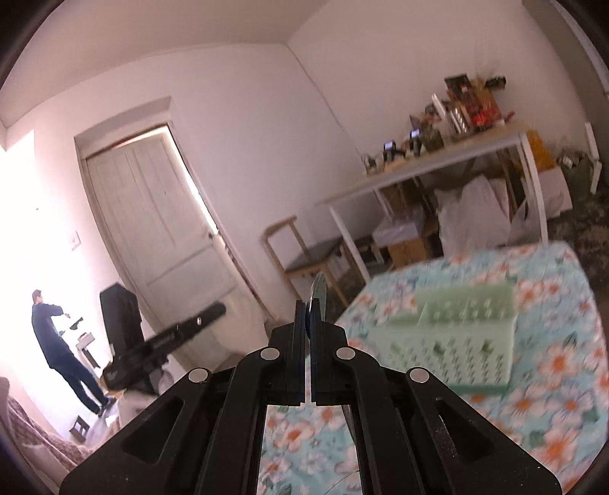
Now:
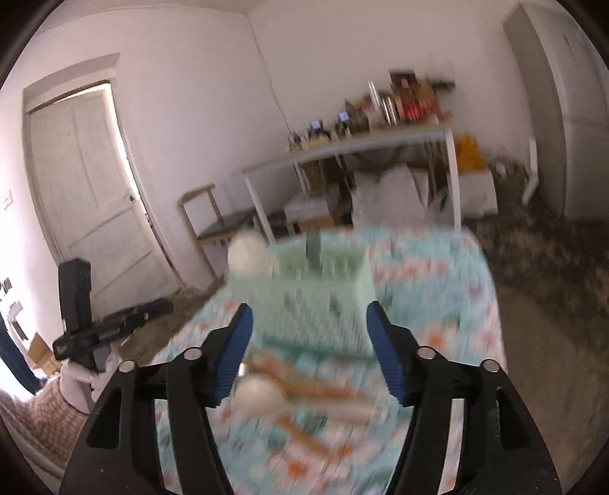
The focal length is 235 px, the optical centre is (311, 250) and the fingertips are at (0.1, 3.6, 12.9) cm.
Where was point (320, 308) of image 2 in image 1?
[471, 351]
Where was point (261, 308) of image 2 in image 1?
[403, 357]
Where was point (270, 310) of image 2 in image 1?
[414, 358]
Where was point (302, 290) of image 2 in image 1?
[456, 338]
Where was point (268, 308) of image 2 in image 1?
[412, 356]
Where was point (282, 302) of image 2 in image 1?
[431, 350]
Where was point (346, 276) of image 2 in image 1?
[502, 319]
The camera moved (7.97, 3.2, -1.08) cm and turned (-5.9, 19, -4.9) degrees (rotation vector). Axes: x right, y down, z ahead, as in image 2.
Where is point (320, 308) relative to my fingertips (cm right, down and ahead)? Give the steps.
Same point in image 1: (471, 351)
Lens distortion: too large to triangulate
Depth by eye ≈ 25.6 cm
Right of the camera ≈ 1.1 cm
Down from the camera ≈ 6.5 cm
Offset = (right, down, depth) − fingertips = (1.1, 6.5, 25.6) − (0.1, 3.6, 12.9) = (1.0, 2.9, 12.7) cm
Would closing now pinch that exact spot? no
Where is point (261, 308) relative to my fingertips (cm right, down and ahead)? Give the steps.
Same point in image 1: (403, 357)
Lens distortion: too large to triangulate
Depth by eye ≈ 30.6 cm
Right of the camera ≈ -6.7 cm
Down from the camera ≈ 7.9 cm
Offset = (right, down, depth) − fingertips = (-6.7, 7.9, 30.6) − (0.1, 3.6, 12.9) = (-6.8, 4.3, 17.7) cm
Would closing now pinch that exact spot? no
